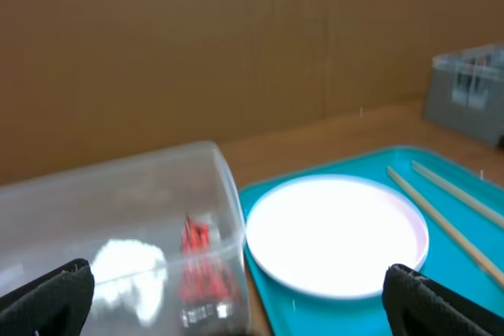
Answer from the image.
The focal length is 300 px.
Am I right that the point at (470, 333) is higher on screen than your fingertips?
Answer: no
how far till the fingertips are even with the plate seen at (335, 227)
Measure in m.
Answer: about 0.21 m
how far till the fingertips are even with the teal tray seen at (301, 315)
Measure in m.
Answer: about 0.11 m
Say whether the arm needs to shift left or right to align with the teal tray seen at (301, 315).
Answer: right
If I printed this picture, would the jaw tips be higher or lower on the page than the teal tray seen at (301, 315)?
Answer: higher
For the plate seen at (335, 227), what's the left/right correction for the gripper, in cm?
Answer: right 11 cm
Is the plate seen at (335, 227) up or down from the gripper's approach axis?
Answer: down
